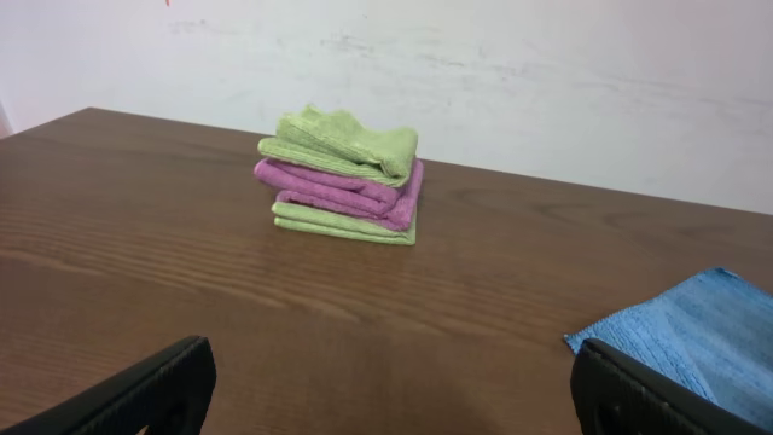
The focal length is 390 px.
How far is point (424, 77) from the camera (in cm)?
61.0
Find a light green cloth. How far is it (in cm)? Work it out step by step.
Location: (323, 140)
Edge pixels: (278, 127), (411, 160)
Size in pixels = sqrt((411 - 278)^2 + (160 - 127)^2) = 137 px
Physical size ≈ 14.0 cm
Distance = focal length * physical size / size in pixels = 390 * 14.0 / 137 = 39.9 cm
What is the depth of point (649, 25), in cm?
53.2
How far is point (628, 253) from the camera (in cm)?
46.4
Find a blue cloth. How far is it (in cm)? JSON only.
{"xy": [696, 332], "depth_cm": 35.8}
